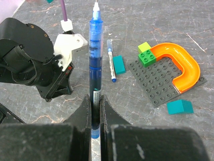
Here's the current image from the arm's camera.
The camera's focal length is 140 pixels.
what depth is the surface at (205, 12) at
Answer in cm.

39.9 centimetres

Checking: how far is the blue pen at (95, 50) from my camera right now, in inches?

3.9 inches

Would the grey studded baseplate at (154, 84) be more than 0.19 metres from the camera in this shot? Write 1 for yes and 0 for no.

1

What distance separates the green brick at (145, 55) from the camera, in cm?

35.8 centimetres

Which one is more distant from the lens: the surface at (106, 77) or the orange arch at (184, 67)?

the surface at (106, 77)

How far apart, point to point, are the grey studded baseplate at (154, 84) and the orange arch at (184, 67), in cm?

7.3 centimetres

